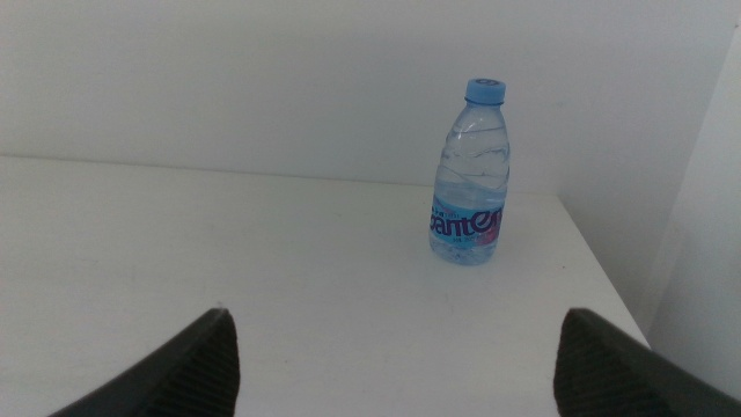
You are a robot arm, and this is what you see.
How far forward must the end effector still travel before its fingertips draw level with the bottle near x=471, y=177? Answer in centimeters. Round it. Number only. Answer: 33
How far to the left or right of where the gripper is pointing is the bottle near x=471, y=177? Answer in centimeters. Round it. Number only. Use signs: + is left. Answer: -8
